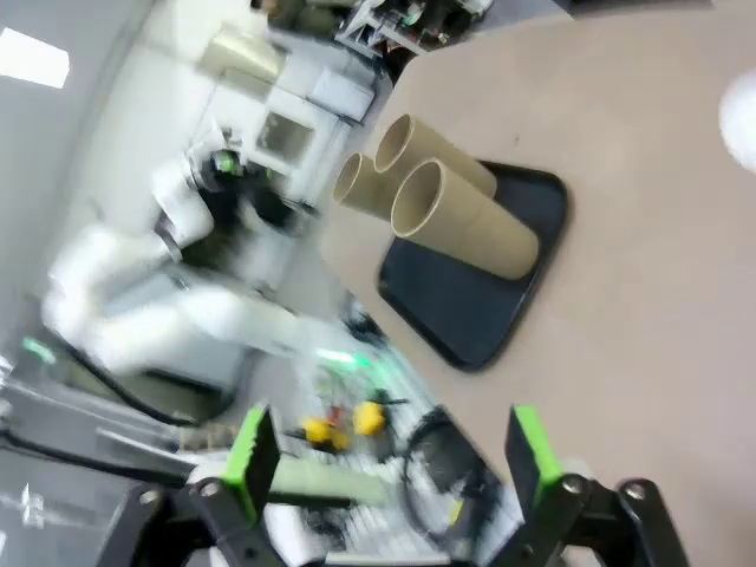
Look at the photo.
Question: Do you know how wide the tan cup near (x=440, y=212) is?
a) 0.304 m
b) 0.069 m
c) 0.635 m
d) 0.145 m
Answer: b

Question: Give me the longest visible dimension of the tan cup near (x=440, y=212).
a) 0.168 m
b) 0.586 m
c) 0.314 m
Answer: a

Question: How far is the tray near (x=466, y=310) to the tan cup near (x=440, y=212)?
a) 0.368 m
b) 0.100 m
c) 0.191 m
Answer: c

